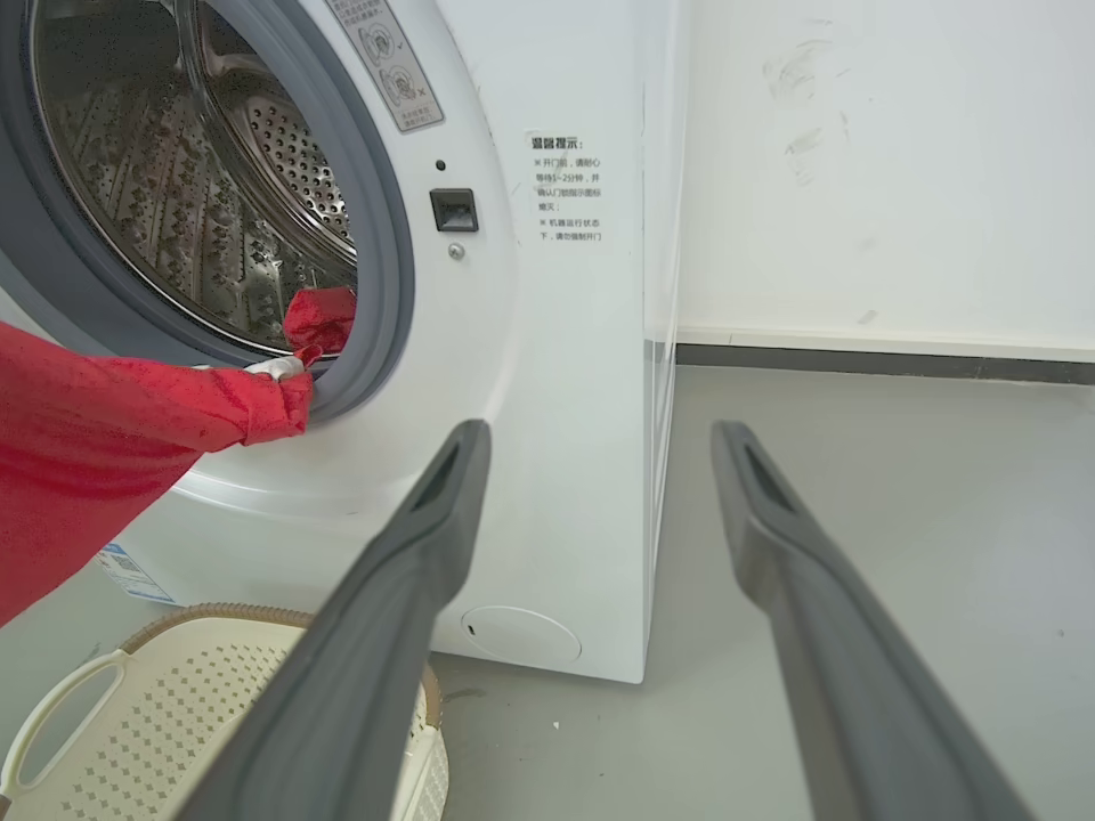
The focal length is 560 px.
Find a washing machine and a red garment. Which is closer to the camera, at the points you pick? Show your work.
Washing machine: pixel (156, 163), depth: about 58.0 cm
Red garment: pixel (324, 306), depth: about 46.1 cm
Comparison: 46.1 < 58.0
Closer: red garment
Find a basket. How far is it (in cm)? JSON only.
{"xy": [197, 663], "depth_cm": 50.6}
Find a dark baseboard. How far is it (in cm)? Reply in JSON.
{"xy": [694, 355], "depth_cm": 99.9}
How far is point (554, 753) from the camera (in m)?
0.518
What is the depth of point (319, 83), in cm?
26.0
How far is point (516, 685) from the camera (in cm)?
57.2
